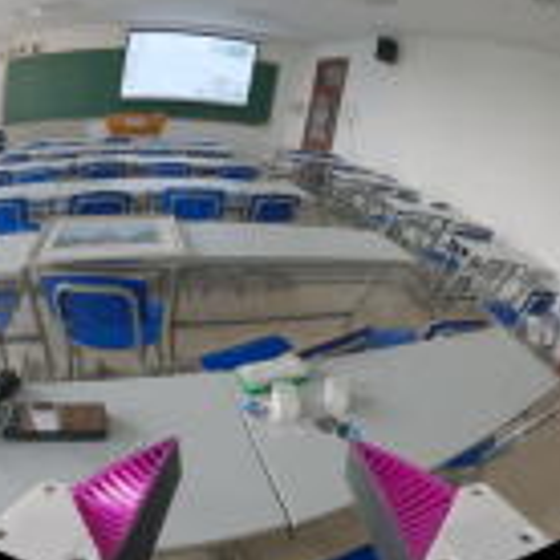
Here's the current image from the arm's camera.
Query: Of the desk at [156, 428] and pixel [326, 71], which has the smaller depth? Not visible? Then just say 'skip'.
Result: the desk at [156, 428]
